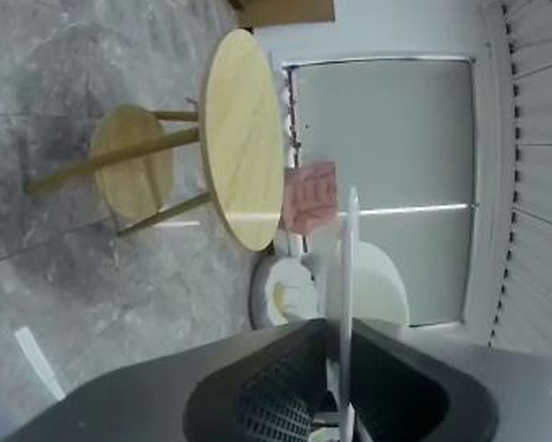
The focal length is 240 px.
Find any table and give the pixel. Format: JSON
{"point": [242, 136]}
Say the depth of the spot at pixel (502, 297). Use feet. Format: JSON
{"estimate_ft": 6.8}
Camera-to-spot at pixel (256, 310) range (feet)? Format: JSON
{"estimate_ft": 7.1}
